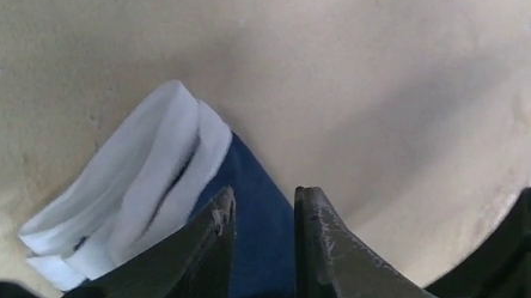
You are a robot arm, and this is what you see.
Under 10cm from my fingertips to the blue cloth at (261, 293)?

Yes.

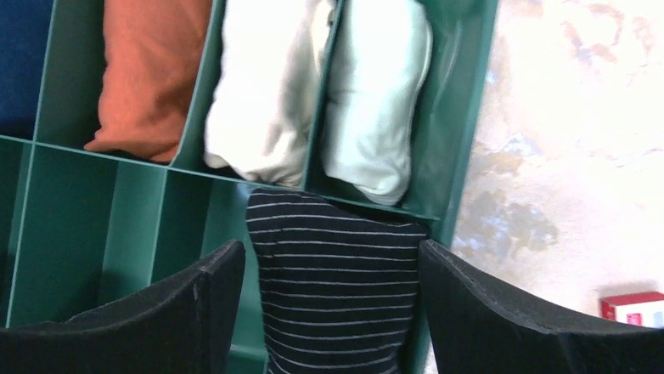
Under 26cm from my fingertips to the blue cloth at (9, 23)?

Yes.

